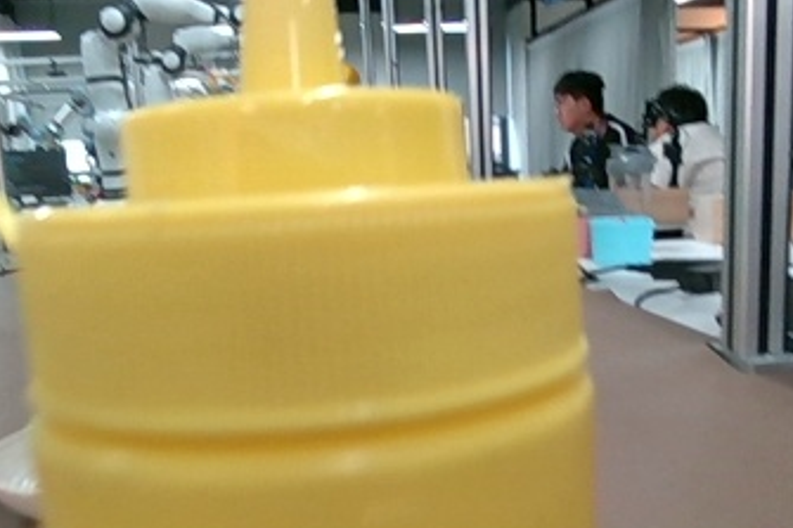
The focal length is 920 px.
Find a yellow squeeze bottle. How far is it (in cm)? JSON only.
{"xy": [311, 391], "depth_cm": 7.9}
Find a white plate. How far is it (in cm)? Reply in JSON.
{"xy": [5, 467], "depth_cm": 49.6}
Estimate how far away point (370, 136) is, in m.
0.086
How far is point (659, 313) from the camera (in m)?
1.031
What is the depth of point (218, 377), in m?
0.079
